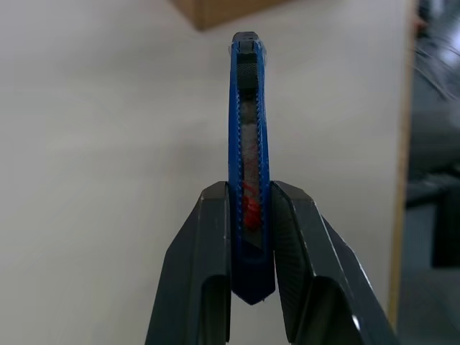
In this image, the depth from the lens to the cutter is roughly 4 inches.
